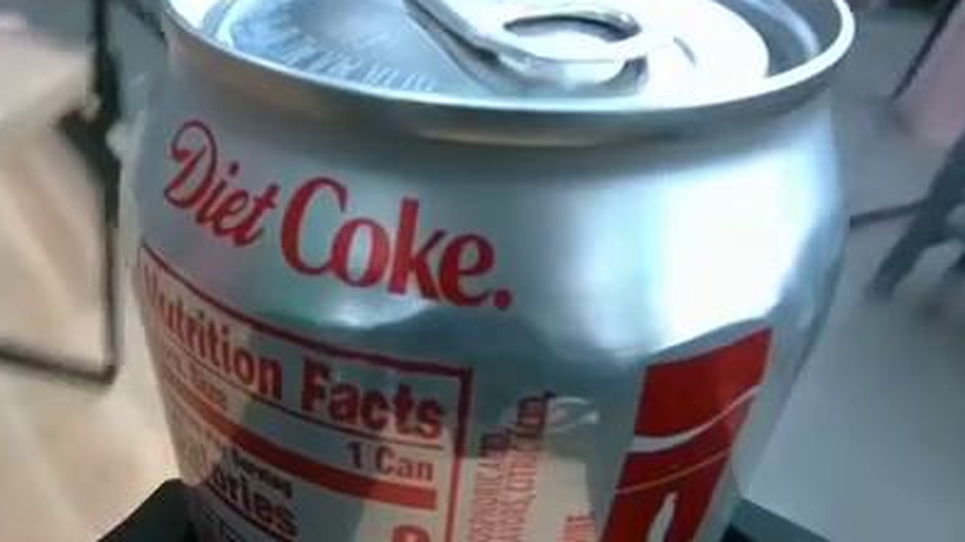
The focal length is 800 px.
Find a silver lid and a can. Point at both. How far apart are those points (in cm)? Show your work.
Silver lid: at (488, 47), depth ≈ 5.6 cm
Can: at (483, 187), depth ≈ 5.1 cm
Offset across the image ≈ 1.1 cm
Depth offset = 5.6 − 5.1 = 0.5 cm
Distance = √(offset across the image² + depth offset²) = √(1.1² + 0.5²) = 1.2 cm
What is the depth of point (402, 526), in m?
0.06
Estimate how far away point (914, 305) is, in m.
2.38
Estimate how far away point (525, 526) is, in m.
0.06
